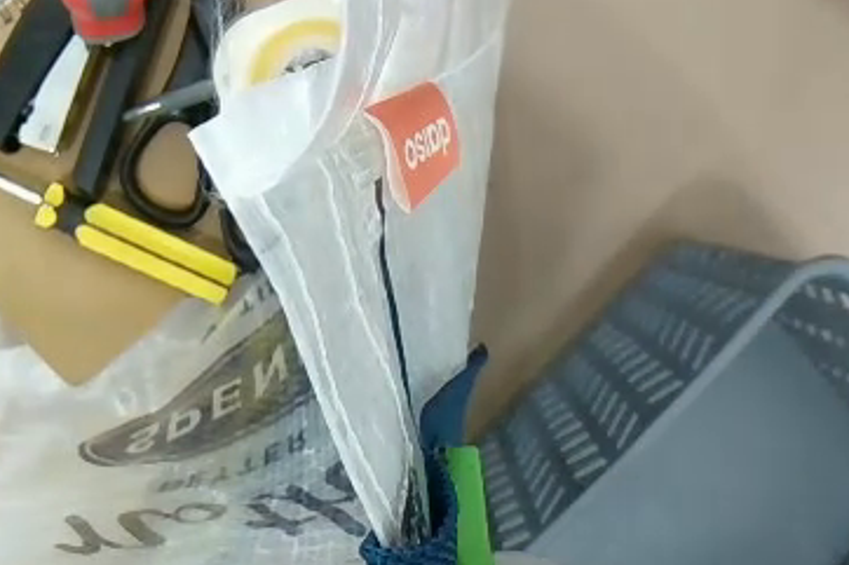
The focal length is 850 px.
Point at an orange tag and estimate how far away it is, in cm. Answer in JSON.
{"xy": [416, 120], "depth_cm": 11.4}
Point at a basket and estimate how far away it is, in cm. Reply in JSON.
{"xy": [749, 451], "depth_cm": 37.9}
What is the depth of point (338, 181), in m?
0.102
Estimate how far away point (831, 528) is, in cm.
37.7
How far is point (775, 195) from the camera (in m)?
0.360
